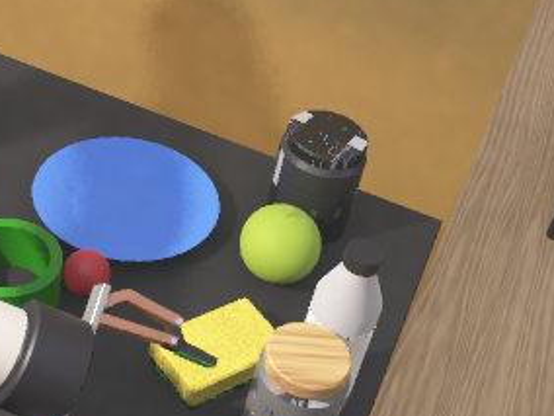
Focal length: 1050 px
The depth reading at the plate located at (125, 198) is 106 cm.
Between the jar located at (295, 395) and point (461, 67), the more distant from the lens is point (461, 67).
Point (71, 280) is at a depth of 93 cm.
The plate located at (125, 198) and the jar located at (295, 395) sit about 35 cm from each other.
